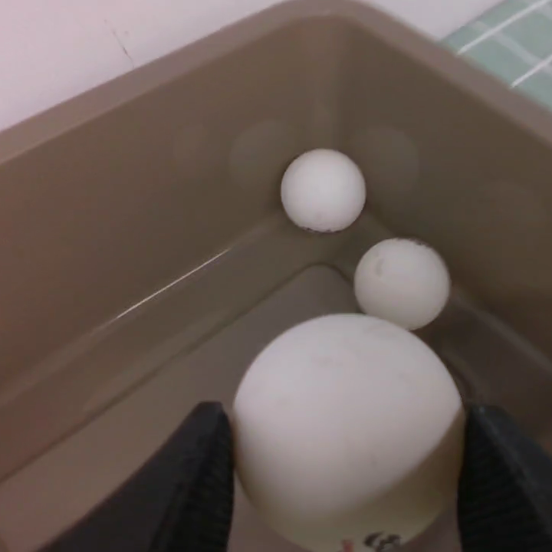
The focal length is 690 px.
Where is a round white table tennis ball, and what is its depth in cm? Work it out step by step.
Location: (349, 409)
Opposite edges: (234, 440), (462, 424)
Span in the image = √((462 - 234)² + (440 - 424)²) = 229 px
True span ≈ 3.7 cm
Depth = focal length × true span / span in the image = 690 × 3.7 / 229 = 11.1 cm
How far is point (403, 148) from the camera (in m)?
0.33
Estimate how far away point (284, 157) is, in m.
0.33
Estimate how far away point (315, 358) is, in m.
0.11
